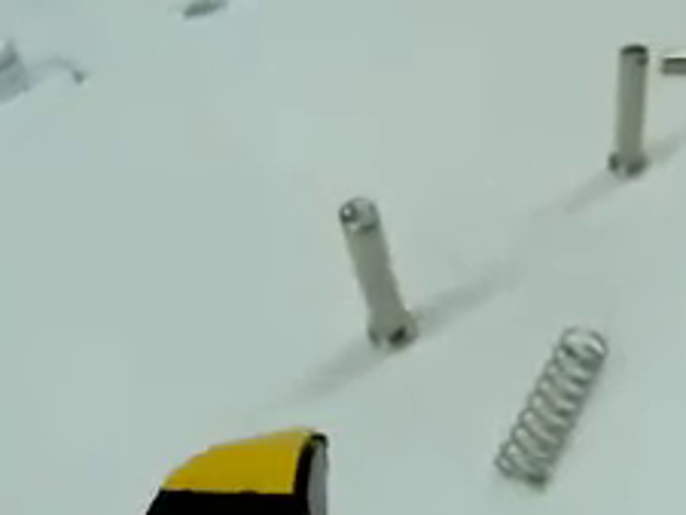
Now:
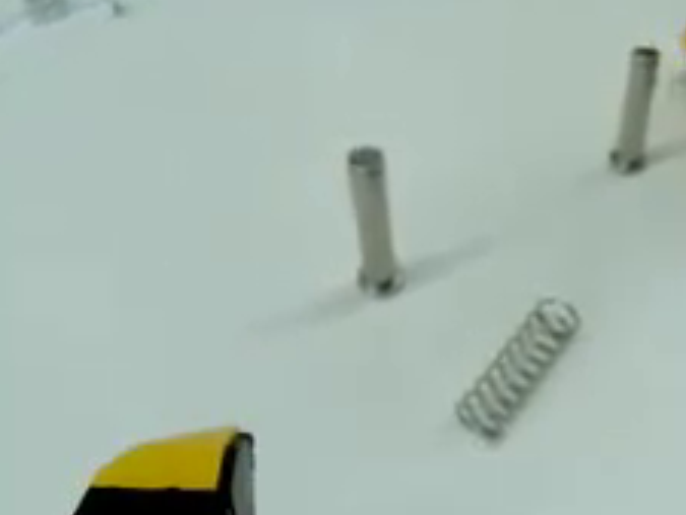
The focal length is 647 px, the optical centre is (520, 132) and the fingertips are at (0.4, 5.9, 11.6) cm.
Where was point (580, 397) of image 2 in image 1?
[620, 425]
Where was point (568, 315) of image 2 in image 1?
[595, 342]
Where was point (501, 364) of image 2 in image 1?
[534, 405]
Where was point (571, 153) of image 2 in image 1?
[569, 166]
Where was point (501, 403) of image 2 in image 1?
[540, 447]
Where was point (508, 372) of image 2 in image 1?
[543, 413]
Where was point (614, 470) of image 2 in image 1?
[667, 497]
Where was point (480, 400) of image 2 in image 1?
[518, 448]
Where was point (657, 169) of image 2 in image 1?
[658, 168]
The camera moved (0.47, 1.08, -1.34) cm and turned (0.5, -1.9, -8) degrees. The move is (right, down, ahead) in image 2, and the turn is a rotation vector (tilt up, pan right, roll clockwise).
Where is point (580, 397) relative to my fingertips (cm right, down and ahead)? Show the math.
Match in image 1: (620, 425)
Lens distortion: too large to triangulate
Depth ~ 19.4 cm
Right of the camera ~ 1.9 cm
Down from the camera ~ 8.5 cm
From the fingertips = (right, down, depth) - fingertips = (1.9, 8.5, 19.4) - (0.4, 5.9, 11.6) = (1.5, 2.6, 7.8) cm
Is that point where the fingertips would close? no
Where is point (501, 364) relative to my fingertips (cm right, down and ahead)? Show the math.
Match in image 1: (534, 405)
Lens distortion: too large to triangulate
Depth ~ 19.3 cm
Right of the camera ~ -0.6 cm
Down from the camera ~ 7.2 cm
From the fingertips = (right, down, depth) - fingertips = (-0.6, 7.2, 19.3) - (0.4, 5.9, 11.6) = (-1.0, 1.3, 7.7) cm
Is that point where the fingertips would close? no
